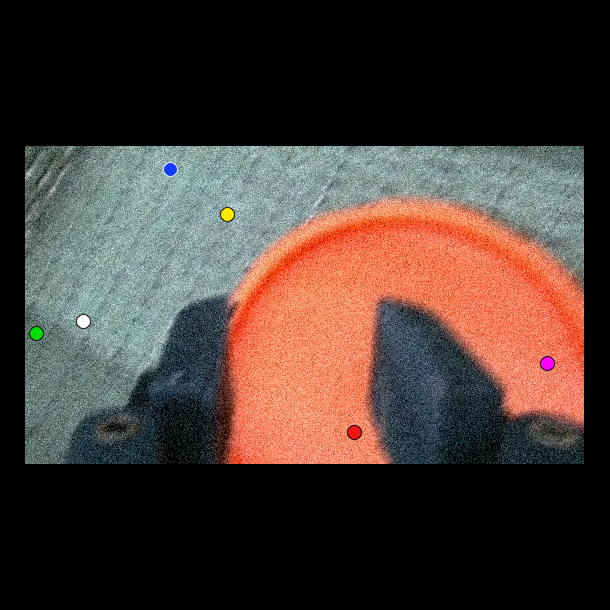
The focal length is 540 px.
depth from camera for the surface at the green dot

Roughly 316mm from the viewpoint.

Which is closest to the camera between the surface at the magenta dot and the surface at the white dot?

Closer: the surface at the magenta dot

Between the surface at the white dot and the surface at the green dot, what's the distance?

approx 38mm

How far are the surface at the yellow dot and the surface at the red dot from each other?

Estimated: 140mm.

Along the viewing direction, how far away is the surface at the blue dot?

Somewhere near 316mm.

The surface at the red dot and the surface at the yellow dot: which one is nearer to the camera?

The closer one is the surface at the red dot.

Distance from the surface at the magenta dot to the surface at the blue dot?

Looks like 226mm.

